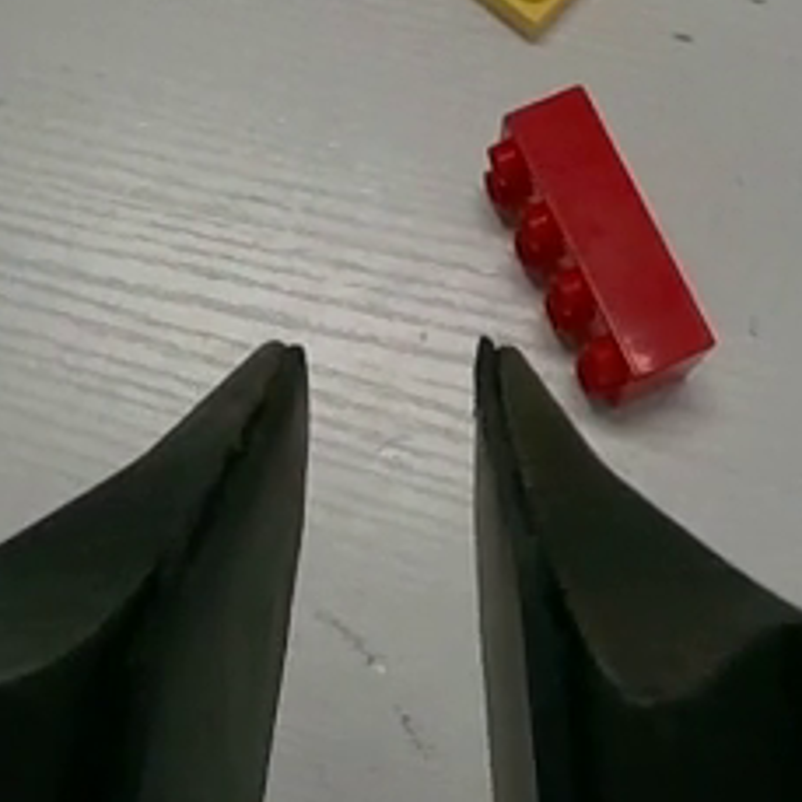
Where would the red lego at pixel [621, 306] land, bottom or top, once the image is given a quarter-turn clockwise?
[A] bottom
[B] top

[A] bottom

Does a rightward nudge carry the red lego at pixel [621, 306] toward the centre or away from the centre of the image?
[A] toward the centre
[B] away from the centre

[B] away from the centre

